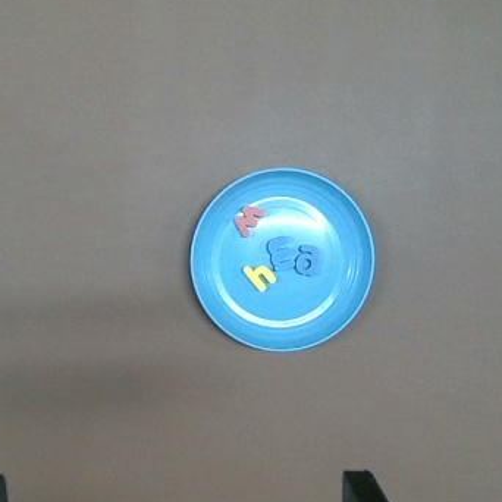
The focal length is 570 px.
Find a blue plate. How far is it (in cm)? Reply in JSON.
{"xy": [281, 242], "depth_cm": 62.8}
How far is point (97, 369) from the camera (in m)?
0.641
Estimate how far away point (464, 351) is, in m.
0.643
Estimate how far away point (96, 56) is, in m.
0.613
